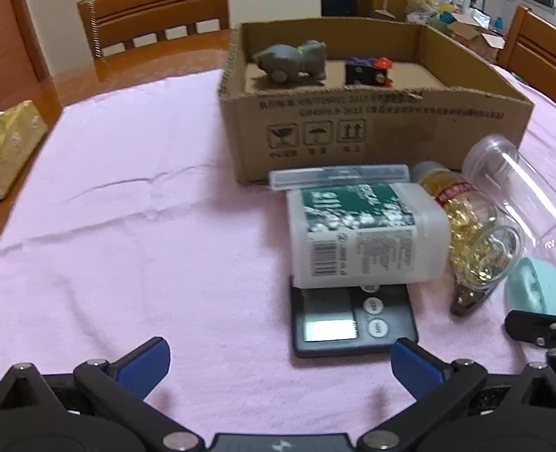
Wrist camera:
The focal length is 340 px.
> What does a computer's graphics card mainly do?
It processes and produces the images shown on the screen.
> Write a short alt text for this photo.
A gripper reaches over a pale cloth-covered table holding an open cardboard box and several small items.
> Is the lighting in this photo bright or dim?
Bright
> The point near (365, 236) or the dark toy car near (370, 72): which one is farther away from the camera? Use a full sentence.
Between the dark toy car near (370, 72) and the point near (365, 236), the one that lies farther from the camera is the dark toy car.
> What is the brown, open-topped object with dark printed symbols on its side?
A cardboard box
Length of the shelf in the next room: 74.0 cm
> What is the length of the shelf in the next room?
74.0 cm
